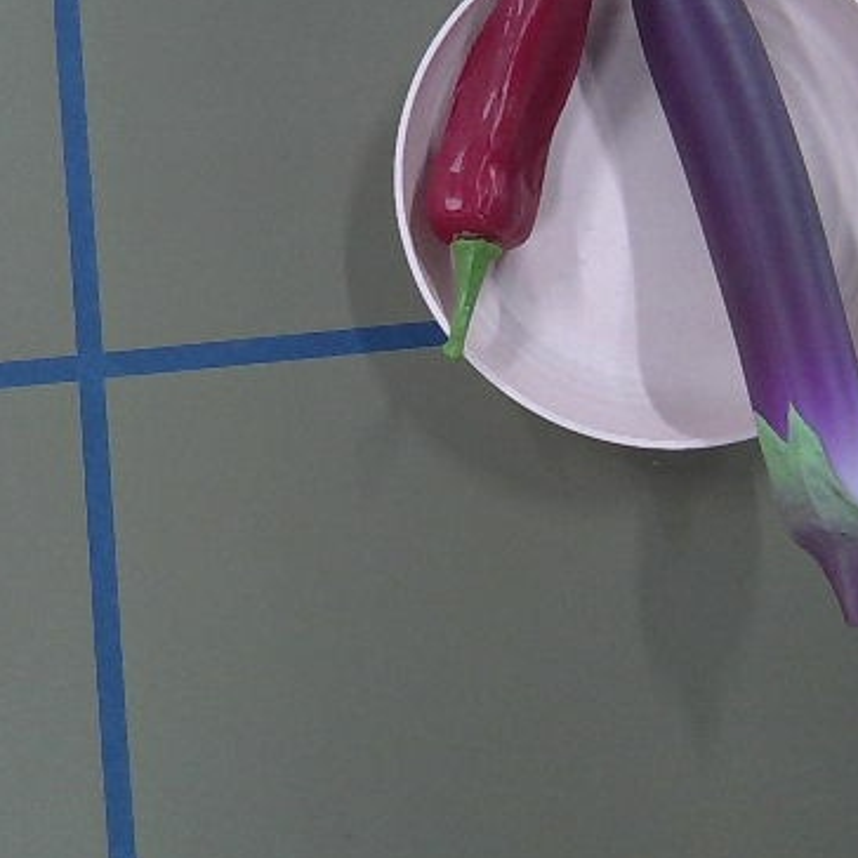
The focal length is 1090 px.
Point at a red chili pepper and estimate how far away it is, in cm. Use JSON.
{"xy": [512, 69], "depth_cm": 38.6}
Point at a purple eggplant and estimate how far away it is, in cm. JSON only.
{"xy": [755, 196], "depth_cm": 37.6}
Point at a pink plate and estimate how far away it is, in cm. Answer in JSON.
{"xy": [628, 314], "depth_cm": 41.6}
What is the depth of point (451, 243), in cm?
39.4
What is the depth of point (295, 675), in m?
0.409
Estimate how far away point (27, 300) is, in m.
0.425
